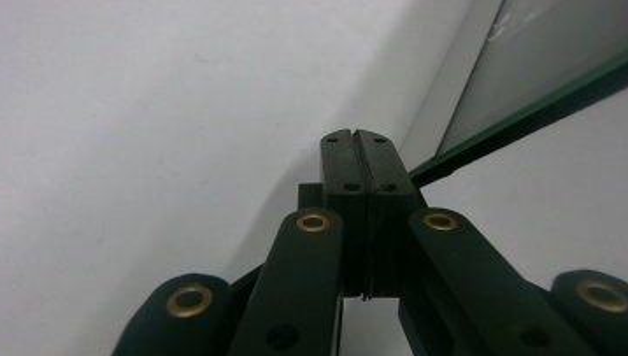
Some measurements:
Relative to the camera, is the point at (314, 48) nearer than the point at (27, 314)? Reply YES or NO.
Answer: NO.
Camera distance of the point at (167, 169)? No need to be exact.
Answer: 113 mm.
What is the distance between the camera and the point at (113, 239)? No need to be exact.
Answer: 103 mm.
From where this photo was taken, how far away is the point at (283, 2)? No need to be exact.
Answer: 146 mm.
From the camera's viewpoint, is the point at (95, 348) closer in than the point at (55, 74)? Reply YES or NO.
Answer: YES.
